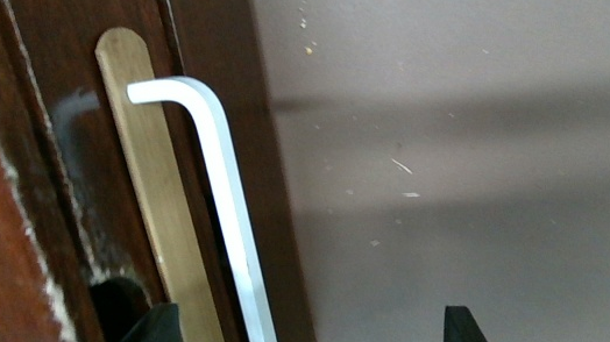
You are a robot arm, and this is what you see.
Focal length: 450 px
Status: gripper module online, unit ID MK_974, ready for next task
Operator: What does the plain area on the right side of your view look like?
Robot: A plain grey, speckled surface
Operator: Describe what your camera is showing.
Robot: A bent, pale bar like a handle stands out against a brass-coloured strip on dark brown wood, beside a plain grey surface with small pale flecks, and dark gripper tips show at the bottom edge.
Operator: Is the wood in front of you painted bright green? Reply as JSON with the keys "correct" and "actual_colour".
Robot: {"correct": false, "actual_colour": "dark brown"}
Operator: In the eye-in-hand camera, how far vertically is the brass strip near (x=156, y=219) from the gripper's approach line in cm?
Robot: 4cm up
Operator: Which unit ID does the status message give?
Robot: MK_974
